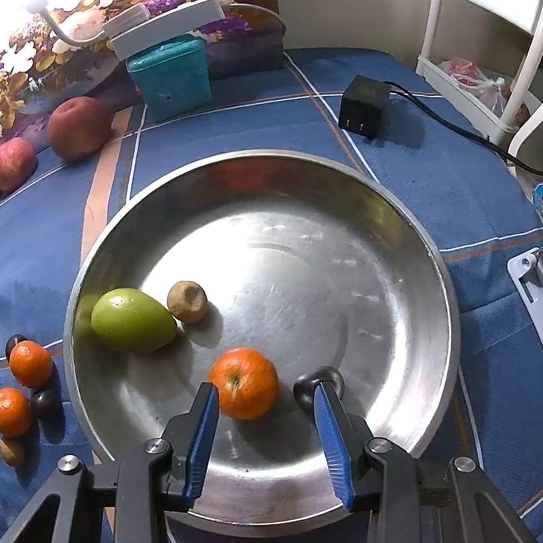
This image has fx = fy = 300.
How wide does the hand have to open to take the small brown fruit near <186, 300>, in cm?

That'd be about 2.4 centimeters.

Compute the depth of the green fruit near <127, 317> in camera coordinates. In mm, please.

Roughly 155 millimeters.

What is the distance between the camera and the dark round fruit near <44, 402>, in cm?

Maybe 15.8 centimeters.

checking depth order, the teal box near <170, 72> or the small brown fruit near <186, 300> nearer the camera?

The small brown fruit, it seems.

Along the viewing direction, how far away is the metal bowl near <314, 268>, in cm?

I'd estimate 19.0 centimeters.

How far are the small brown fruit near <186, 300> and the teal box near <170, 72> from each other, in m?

That's roughly 0.244 meters.

